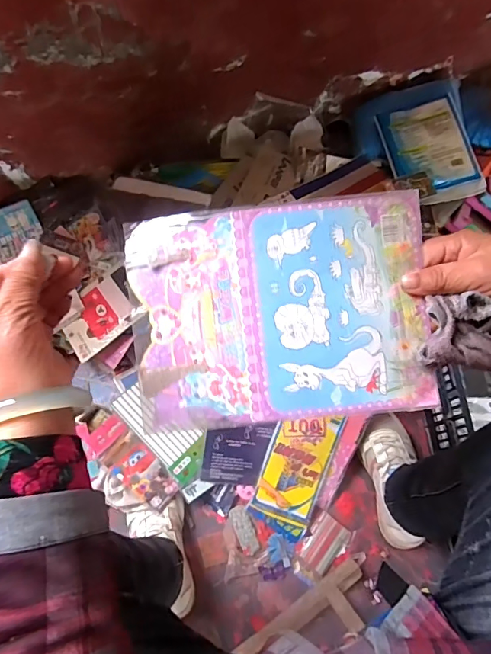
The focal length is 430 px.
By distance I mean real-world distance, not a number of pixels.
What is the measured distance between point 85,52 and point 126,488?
68.2 cm

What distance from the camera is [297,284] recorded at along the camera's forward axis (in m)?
0.339

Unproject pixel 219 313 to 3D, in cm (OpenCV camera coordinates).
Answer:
(-2.1, -1.1, 34.3)

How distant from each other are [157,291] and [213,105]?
24.42 inches

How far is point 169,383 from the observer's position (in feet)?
1.135

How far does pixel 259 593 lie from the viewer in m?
0.703

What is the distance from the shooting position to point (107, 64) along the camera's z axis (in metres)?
0.682

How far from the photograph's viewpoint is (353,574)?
689 millimetres

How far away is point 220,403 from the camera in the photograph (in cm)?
34.4

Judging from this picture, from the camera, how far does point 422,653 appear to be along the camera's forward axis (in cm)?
26.8

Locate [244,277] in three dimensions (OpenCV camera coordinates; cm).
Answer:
(-0.1, -3.9, 34.2)

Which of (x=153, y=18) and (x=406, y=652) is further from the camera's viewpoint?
(x=153, y=18)

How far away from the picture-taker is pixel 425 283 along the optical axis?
330 mm

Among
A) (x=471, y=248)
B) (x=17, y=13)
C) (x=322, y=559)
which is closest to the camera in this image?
(x=471, y=248)

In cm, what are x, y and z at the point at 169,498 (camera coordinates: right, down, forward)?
(-12.3, 27.9, 69.6)

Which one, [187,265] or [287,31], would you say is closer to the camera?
[187,265]

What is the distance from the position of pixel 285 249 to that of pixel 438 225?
550 mm

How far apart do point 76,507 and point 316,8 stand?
0.808 meters

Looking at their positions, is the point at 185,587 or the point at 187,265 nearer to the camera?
the point at 187,265

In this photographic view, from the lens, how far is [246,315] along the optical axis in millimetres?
342

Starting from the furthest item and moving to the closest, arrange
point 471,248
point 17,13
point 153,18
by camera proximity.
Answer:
point 153,18 → point 17,13 → point 471,248

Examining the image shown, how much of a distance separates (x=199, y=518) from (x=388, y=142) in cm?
78.8

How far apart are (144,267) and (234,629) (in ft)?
2.087
